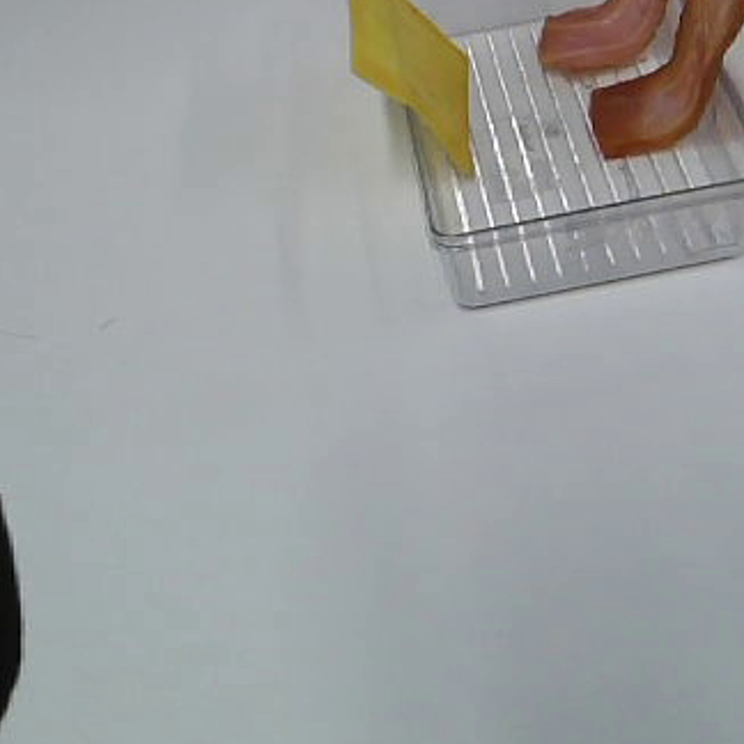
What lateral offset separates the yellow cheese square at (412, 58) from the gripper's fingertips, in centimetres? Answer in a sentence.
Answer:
The off-center distance of the yellow cheese square at (412, 58) from the gripper centerline is 2.0 cm left.
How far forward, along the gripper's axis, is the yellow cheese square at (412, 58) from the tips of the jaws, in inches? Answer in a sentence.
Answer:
Projected onto the approach axis, the distance from the fingertips to the yellow cheese square at (412, 58) comes to 15.2 in.
